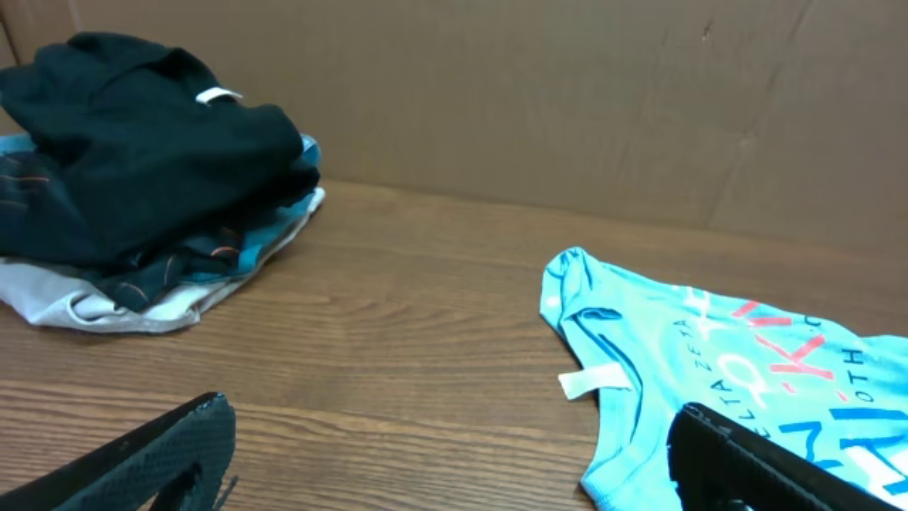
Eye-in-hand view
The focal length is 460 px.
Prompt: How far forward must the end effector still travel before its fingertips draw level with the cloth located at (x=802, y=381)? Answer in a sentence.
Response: The axial distance from the jaws to the cloth located at (x=802, y=381) is 22.6 cm.

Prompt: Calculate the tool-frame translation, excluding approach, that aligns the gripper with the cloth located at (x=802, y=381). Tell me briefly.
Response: It's 28.9 cm right and 18.8 cm down.

